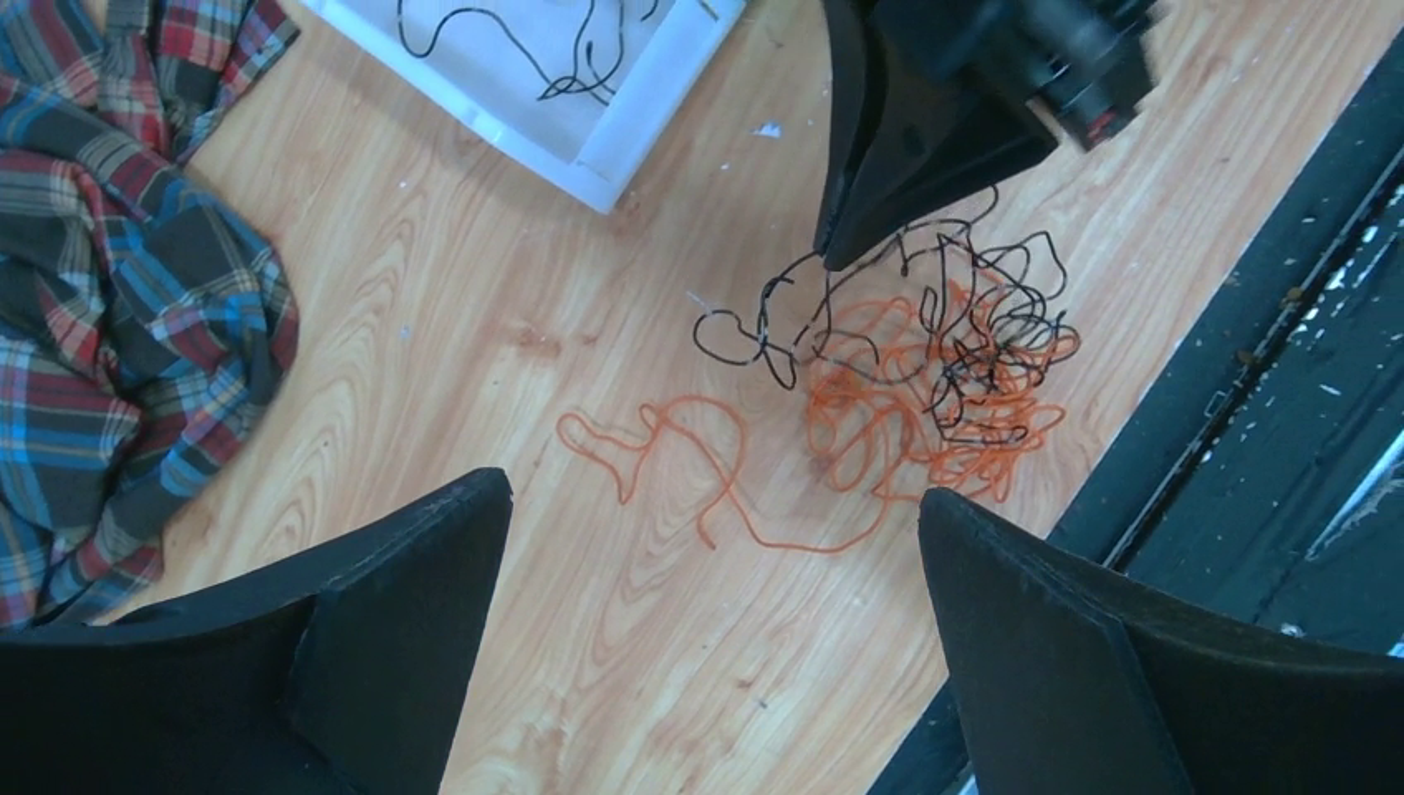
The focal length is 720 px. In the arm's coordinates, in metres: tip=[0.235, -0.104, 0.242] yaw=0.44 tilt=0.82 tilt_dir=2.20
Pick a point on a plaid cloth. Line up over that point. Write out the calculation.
Plaid cloth: pixel (148, 313)
Going straight down, the gripper lands at: (804, 412)
Offset right in the picture ~ -0.372 m
Offset up in the picture ~ 0.046 m
Picture right, in the arm's axes = (cos(yaw), sin(yaw)) = (cos(0.44), sin(0.44)) = (0.905, 0.426)
Picture up, in the arm's axes = (-sin(yaw), cos(yaw)) = (-0.426, 0.905)
Move = offset right * picture right + offset up * picture up = -0.372 * (0.905, 0.426) + 0.046 * (-0.426, 0.905) = (-0.356, -0.117) m
Target = tip + move = (0.235, -0.104) + (-0.356, -0.117) = (-0.121, -0.221) m
Distance to move = sqrt((-0.356)**2 + (-0.117)**2) = 0.375 m
Lined up to begin with (within 0.02 m)? 0.375 >= 0.02, so no
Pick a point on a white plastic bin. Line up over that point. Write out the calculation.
White plastic bin: pixel (674, 37)
Going straight down, the gripper lands at: (804, 412)
Offset right in the picture ~ -0.059 m
Offset up in the picture ~ 0.173 m
Picture right, in the arm's axes = (cos(yaw), sin(yaw)) = (cos(0.44), sin(0.44)) = (0.905, 0.426)
Picture up, in the arm's axes = (-sin(yaw), cos(yaw)) = (-0.426, 0.905)
Move = offset right * picture right + offset up * picture up = -0.059 * (0.905, 0.426) + 0.173 * (-0.426, 0.905) = (-0.127, 0.131) m
Target = tip + move = (0.235, -0.104) + (-0.127, 0.131) = (0.108, 0.027) m
Distance to move = sqrt((-0.127)**2 + 0.131**2) = 0.182 m
Lined up to begin with (within 0.02 m)? 0.182 >= 0.02, so no
